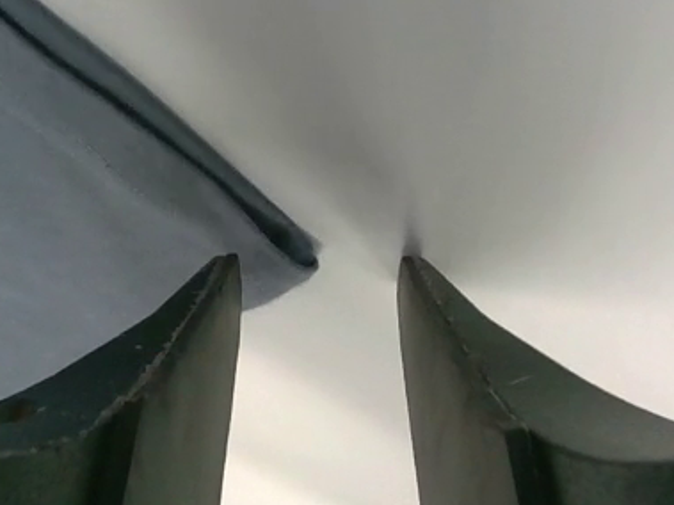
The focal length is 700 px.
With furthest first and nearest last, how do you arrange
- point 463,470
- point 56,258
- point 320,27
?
point 56,258 → point 320,27 → point 463,470

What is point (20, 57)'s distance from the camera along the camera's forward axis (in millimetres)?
140

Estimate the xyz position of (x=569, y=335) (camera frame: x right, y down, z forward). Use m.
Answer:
(0.052, 0.019, 0.158)

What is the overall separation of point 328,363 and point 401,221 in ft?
0.190

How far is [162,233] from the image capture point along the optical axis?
16.6 centimetres

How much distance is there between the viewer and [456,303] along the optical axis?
0.118 metres

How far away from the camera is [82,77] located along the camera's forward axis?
0.462ft

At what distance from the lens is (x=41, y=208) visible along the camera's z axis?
17.1 centimetres

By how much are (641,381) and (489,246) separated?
0.053m

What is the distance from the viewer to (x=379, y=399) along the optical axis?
0.193 metres

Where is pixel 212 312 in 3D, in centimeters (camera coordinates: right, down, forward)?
(-2.2, 1.1, 12.2)

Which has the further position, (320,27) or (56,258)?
(56,258)

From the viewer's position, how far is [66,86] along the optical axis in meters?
0.143

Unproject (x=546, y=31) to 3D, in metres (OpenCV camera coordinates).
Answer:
(0.032, -0.034, 0.108)

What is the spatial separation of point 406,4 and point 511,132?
2.9cm

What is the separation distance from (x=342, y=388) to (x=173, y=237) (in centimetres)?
6.4

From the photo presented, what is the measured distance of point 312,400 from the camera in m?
0.202

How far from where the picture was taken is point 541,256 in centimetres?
14.3

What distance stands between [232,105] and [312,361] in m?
0.081

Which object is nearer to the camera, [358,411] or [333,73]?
[333,73]

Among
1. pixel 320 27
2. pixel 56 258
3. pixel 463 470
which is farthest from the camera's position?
pixel 56 258

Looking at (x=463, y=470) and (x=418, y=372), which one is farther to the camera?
(x=418, y=372)
